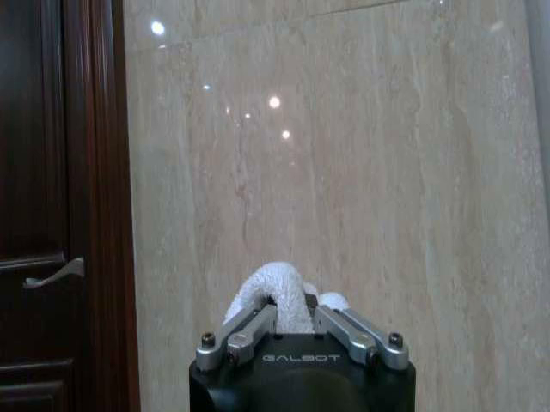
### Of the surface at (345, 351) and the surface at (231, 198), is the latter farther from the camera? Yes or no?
Yes.

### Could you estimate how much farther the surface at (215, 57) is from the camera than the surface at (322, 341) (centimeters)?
22.5

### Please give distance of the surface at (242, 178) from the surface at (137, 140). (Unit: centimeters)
15.3

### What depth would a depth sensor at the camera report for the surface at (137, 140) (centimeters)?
37.8

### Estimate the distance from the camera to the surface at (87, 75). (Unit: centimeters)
37.7

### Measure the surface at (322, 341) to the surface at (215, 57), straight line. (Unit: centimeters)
32.2

